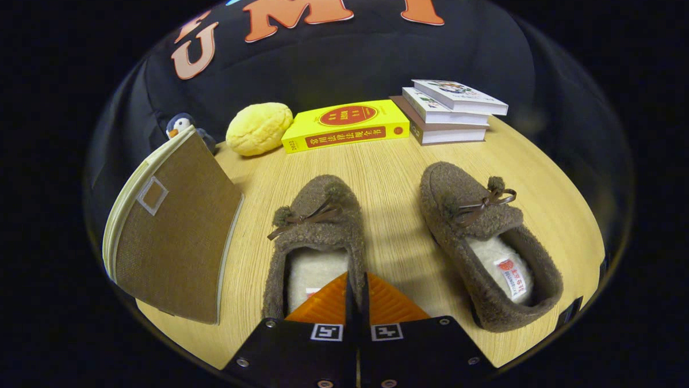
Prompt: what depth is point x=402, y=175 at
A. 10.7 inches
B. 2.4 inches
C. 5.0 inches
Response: A

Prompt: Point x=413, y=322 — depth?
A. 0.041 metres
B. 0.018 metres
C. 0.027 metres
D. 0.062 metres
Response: D

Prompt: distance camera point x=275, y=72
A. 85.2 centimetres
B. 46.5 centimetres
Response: B

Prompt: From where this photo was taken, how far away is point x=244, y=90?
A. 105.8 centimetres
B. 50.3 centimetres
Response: B

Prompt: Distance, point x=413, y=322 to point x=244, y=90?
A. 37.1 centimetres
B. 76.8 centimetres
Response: B

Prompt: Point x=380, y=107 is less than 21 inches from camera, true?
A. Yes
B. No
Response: A

